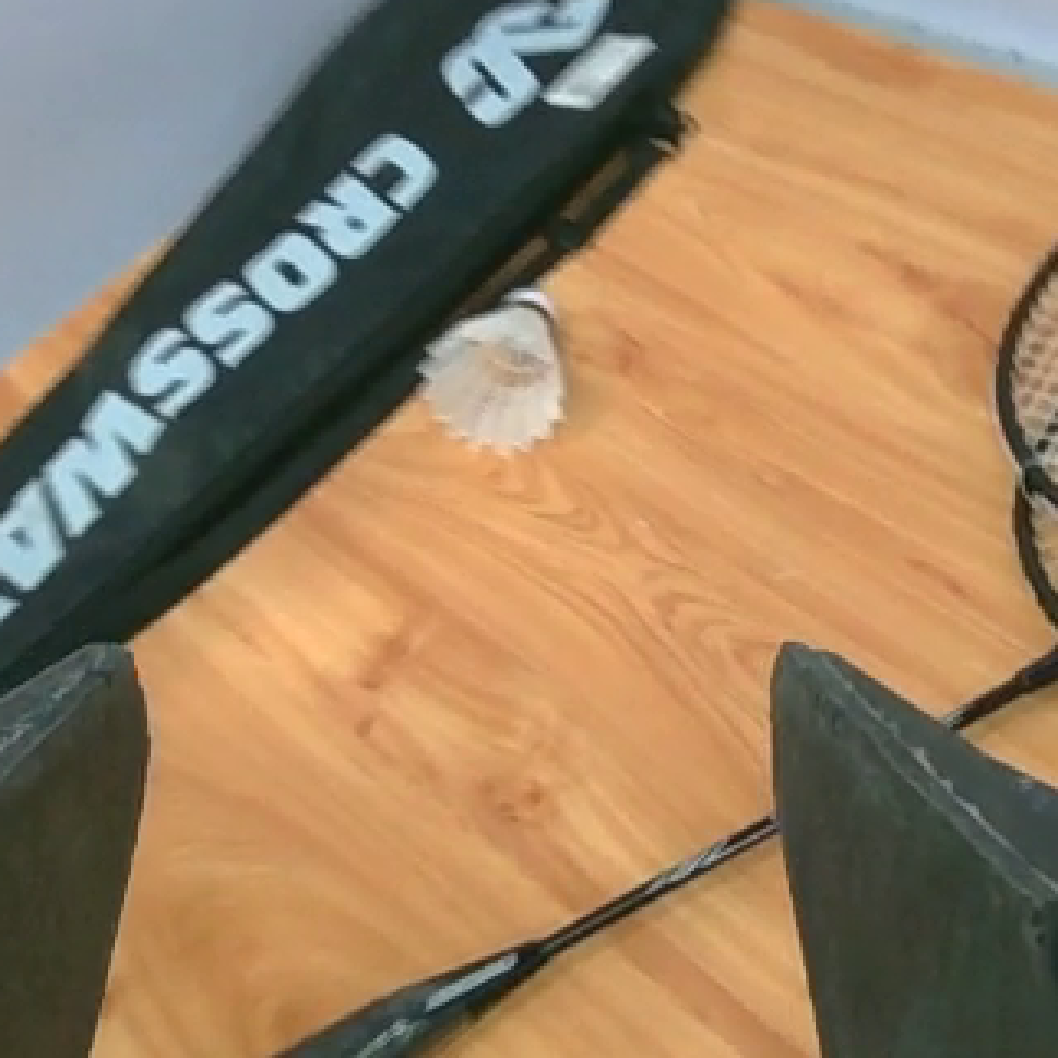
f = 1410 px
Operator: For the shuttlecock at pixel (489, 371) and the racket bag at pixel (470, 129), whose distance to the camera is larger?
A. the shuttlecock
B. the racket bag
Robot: B. the racket bag
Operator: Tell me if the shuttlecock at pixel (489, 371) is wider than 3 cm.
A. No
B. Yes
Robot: B. Yes
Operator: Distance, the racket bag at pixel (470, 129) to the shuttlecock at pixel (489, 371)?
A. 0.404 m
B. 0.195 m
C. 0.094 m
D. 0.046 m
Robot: B. 0.195 m
